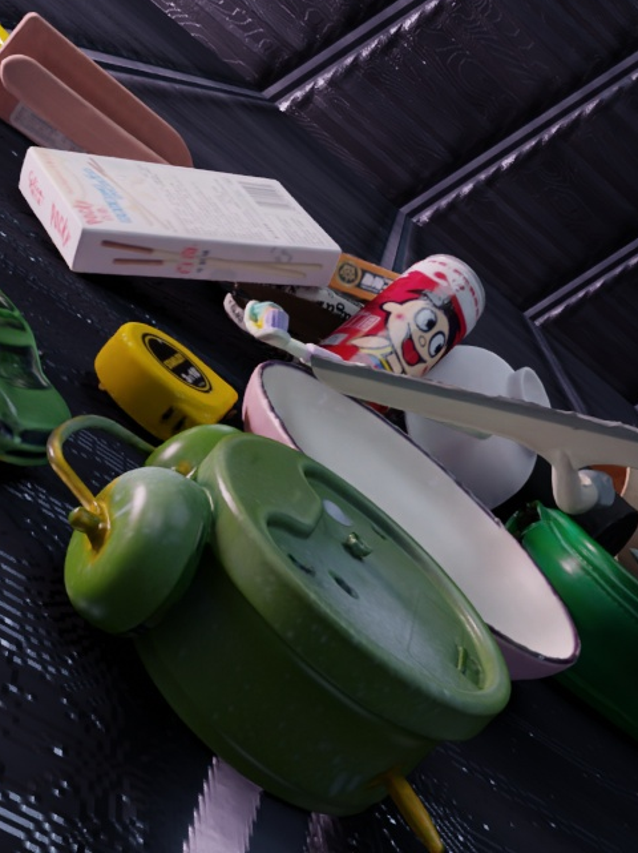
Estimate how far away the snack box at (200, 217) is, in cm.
65.9
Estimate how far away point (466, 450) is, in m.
0.72
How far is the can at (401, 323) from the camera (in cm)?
69.8
